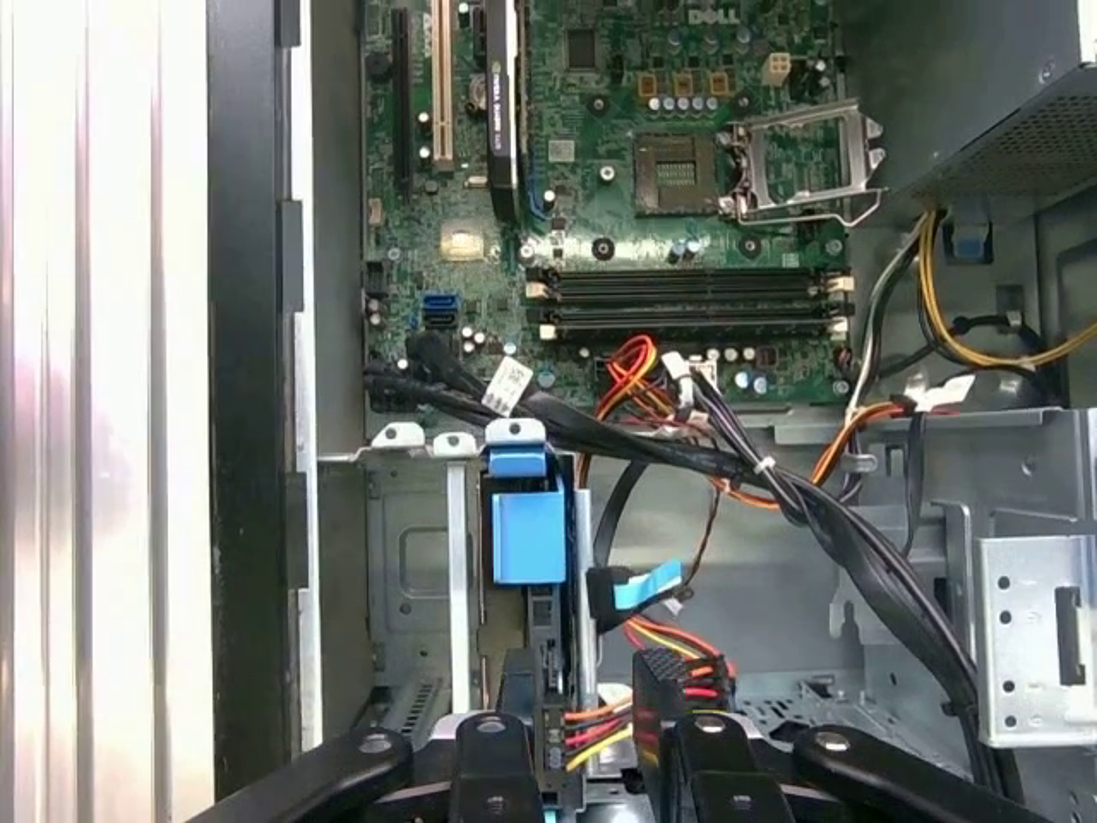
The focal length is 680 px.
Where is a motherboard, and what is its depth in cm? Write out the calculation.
Pixel: (566, 163)
Edges: (364, 204), (816, 204)
Span in pixels = 816 - 364 = 452 px
Actual span ~ 22.4 cm
Depth = focal length * actual span / span in pixels = 680 * 22.4 / 452 = 33.7 cm
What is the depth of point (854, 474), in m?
0.318
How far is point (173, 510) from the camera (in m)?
0.355
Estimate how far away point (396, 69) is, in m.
0.337
